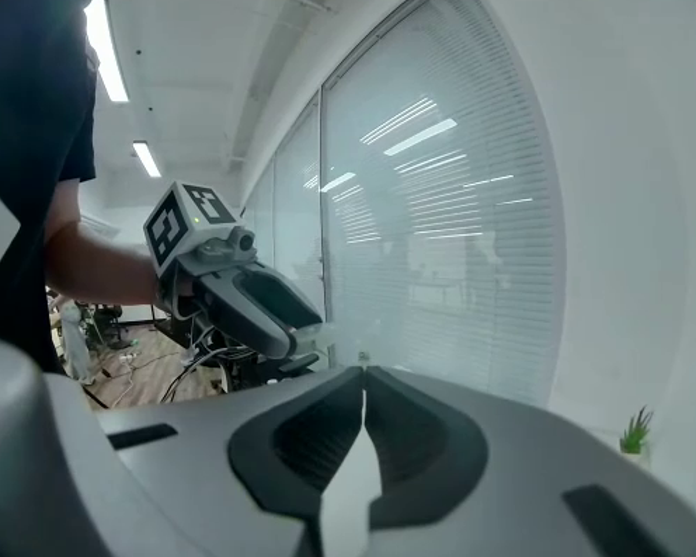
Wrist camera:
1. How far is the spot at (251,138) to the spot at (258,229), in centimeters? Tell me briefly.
Between the spot at (251,138) and the spot at (258,229), the distance is 164 centimeters.
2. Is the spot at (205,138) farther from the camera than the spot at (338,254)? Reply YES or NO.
YES
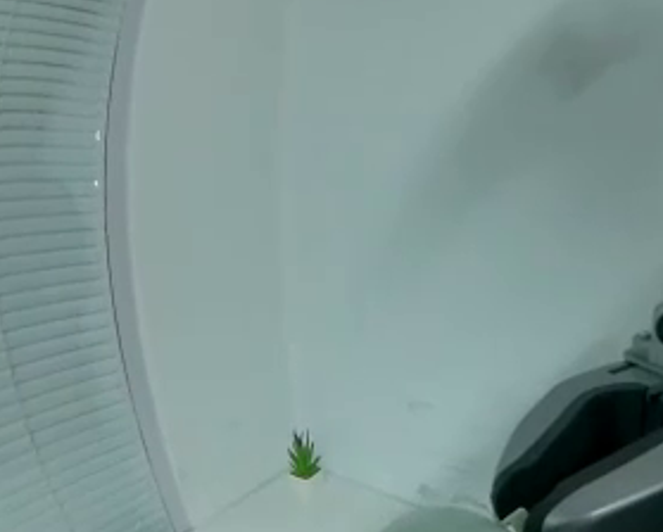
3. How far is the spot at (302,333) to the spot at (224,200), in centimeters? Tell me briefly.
Between the spot at (302,333) and the spot at (224,200), the distance is 27 centimeters.
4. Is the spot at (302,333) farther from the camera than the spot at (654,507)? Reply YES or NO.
YES
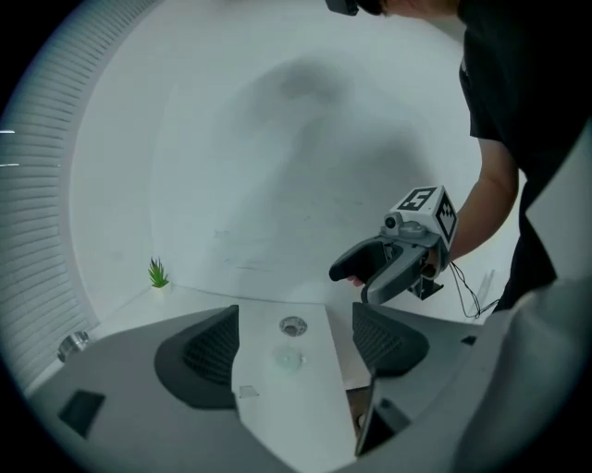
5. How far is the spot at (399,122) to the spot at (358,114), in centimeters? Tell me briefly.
Between the spot at (399,122) and the spot at (358,114), the distance is 14 centimeters.
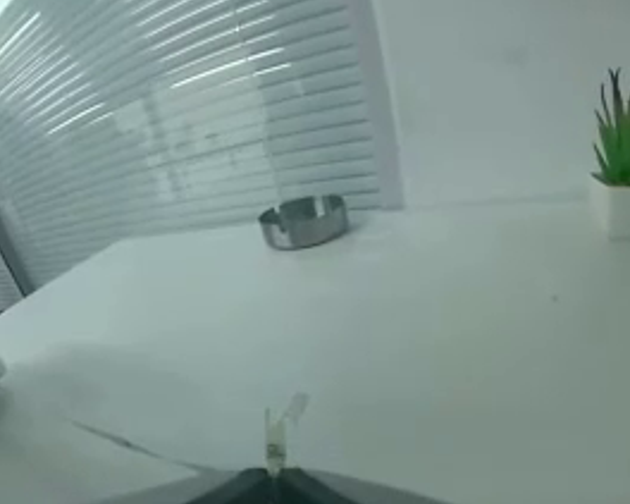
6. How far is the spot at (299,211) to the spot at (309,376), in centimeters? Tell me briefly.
Between the spot at (299,211) and the spot at (309,376), the distance is 29 centimeters.
